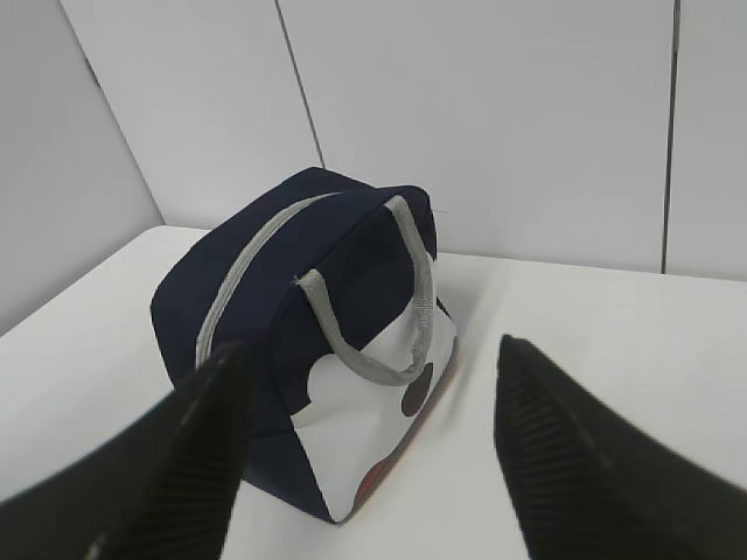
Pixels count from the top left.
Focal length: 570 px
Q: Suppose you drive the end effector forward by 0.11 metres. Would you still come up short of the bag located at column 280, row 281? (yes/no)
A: yes
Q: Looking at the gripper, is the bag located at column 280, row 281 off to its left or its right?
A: left
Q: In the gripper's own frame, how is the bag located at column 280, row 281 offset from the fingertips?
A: 0.056 metres to the left, 0.100 metres down, 0.246 metres forward
